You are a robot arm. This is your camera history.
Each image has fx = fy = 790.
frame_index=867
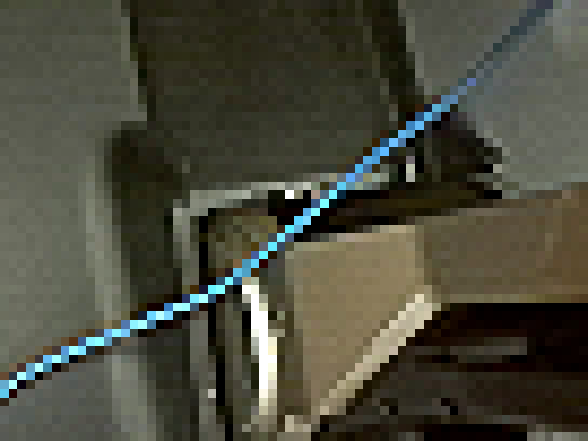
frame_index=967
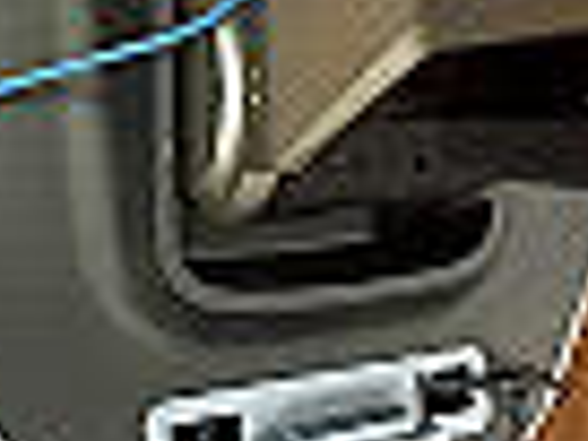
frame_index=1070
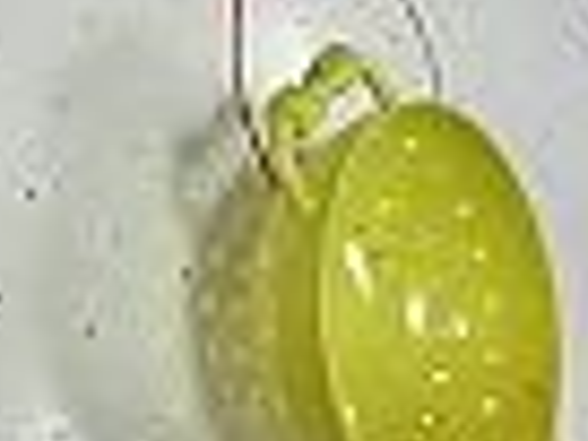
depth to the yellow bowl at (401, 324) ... 273 millimeters.
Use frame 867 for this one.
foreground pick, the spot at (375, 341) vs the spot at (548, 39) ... The spot at (375, 341).
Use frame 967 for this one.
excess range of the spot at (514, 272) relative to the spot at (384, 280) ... 80 millimeters.
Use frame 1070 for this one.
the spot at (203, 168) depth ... 232 millimeters.
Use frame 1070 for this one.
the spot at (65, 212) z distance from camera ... 194 millimeters.
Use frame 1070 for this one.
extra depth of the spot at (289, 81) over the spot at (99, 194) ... 65 millimeters.
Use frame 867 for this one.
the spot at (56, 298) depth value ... 386 millimeters.
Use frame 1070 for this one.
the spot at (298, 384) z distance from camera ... 183 millimeters.
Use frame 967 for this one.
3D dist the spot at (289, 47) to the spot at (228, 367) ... 190 millimeters.
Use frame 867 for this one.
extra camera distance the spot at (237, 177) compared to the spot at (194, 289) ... 99 millimeters.
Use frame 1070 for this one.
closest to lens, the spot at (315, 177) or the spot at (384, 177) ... The spot at (315, 177).
